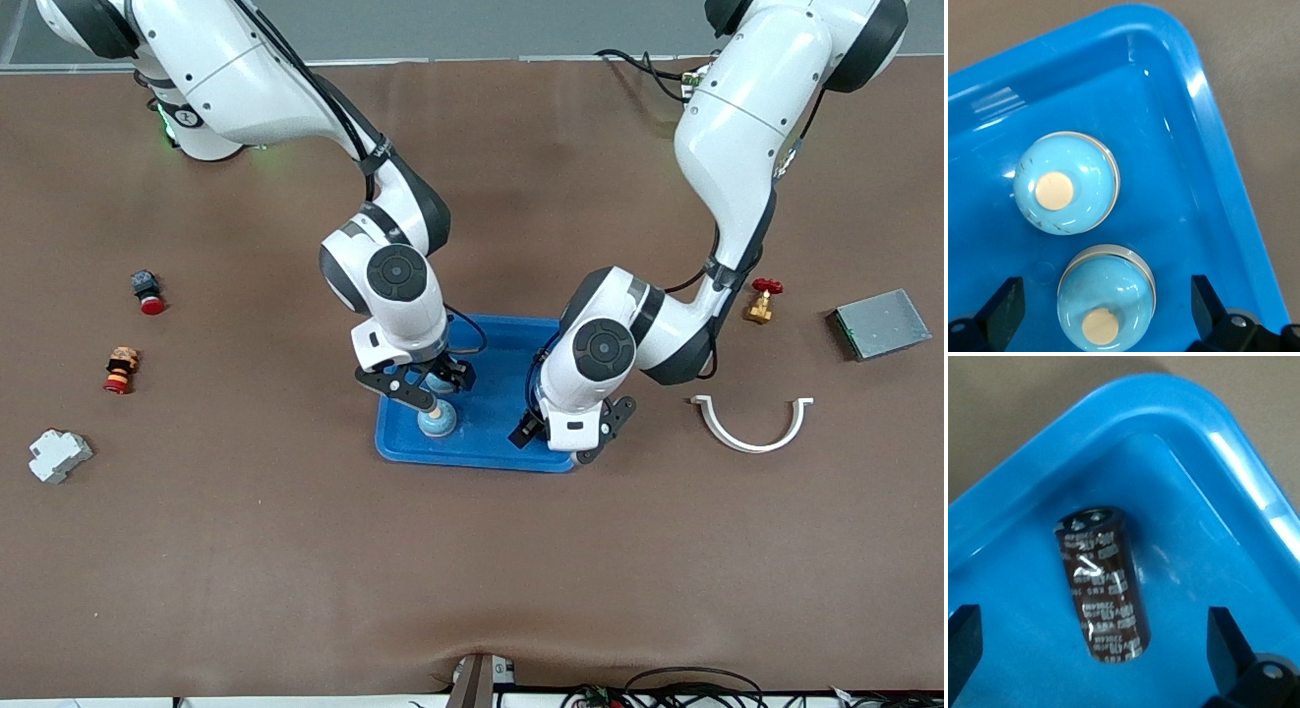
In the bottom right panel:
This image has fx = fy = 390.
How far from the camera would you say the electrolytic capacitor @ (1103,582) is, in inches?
That's 5.9 in.
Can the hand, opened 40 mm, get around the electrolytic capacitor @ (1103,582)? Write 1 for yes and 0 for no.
1
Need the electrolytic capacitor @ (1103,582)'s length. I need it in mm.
About 65 mm.
